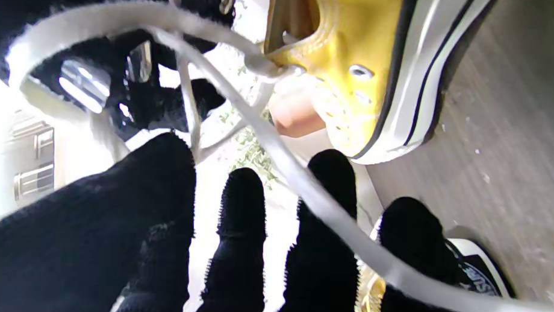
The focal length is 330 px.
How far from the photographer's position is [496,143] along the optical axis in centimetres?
13.6

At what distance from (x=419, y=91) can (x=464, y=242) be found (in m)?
0.10

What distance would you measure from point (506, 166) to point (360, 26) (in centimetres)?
7.8

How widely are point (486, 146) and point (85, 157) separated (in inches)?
26.13

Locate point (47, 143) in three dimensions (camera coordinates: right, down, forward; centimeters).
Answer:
(-49.0, -2.6, 63.2)

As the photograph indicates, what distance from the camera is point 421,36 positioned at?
0.11 meters

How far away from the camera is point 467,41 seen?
0.423 feet

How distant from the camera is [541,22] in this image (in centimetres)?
9.3

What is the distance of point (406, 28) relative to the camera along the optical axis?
10.3 cm

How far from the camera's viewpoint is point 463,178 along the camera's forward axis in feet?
0.58

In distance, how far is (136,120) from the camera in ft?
0.41

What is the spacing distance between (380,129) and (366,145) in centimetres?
2.1

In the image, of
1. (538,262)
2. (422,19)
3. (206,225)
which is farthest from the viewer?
(206,225)

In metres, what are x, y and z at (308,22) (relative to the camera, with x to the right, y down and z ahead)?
(0.011, -0.049, 0.124)

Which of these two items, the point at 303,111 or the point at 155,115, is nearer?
the point at 155,115

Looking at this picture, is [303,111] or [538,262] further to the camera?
[303,111]

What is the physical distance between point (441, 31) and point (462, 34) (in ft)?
0.05

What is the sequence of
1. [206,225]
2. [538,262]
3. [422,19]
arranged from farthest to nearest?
[206,225] → [538,262] → [422,19]

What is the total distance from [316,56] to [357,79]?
0.02 metres

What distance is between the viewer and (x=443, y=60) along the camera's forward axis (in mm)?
139

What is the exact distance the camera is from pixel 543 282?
5.45 inches

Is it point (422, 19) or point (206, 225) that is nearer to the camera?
point (422, 19)

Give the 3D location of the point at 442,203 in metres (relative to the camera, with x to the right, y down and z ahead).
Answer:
(0.100, 0.029, 0.223)
